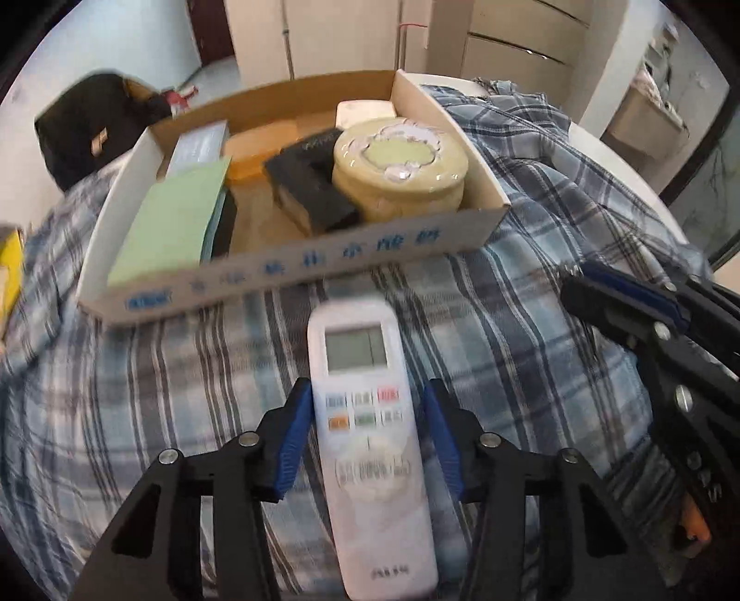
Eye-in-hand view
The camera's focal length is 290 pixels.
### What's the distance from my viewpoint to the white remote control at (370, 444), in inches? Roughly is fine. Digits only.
4

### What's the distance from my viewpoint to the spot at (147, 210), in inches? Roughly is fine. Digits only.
5

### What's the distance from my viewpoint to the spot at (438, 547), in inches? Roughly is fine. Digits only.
4

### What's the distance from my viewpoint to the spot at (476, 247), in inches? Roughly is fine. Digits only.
6

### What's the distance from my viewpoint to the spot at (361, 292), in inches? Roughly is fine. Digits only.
6

